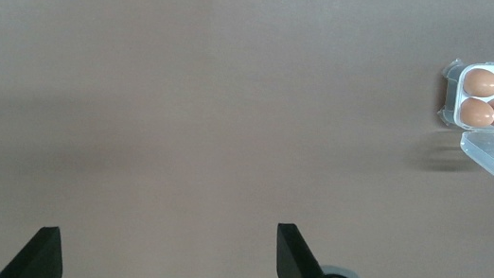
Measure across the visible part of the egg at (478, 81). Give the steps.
Actual size ≈ 4.2 cm
Edges: (478, 68), (478, 96)
Apparent size = 96 − 68 = 28 px
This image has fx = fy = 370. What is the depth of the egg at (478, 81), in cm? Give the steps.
Depth = focal length × actual size ÷ apparent size = 370 × 4.2 ÷ 28 = 55.5 cm
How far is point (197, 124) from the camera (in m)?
0.57
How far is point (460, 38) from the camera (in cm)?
56.2
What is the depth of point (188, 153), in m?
0.58
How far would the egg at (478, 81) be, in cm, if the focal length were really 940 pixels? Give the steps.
Depth = focal length × actual size ÷ apparent size = 940 × 4.2 ÷ 28 = 141.0 cm
